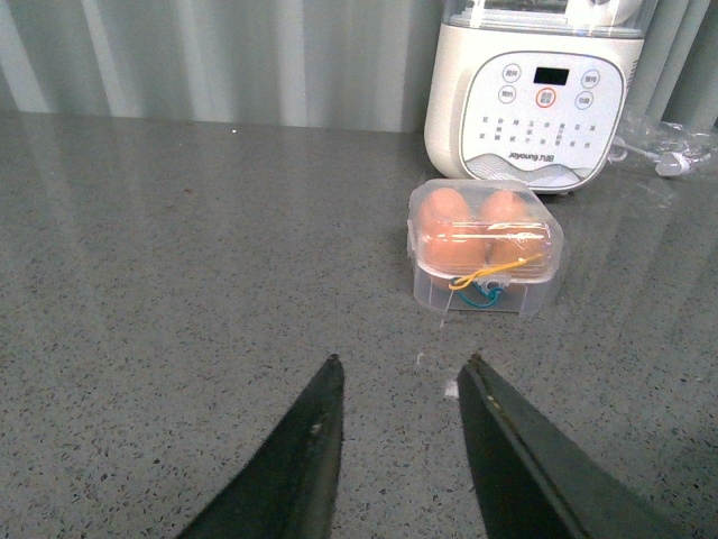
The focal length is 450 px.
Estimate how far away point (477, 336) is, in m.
0.300
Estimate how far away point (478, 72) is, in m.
0.431
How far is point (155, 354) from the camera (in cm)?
27.0
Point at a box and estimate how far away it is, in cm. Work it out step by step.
Pixel: (485, 246)
Edge pixels: (407, 243), (562, 250)
Span in the image = √((562 − 407)² + (250 − 243)²) = 155 px
Real span ≈ 10.5 cm
Distance = focal length × real span ÷ span in the image = 450 × 10.5 ÷ 155 = 30.5 cm
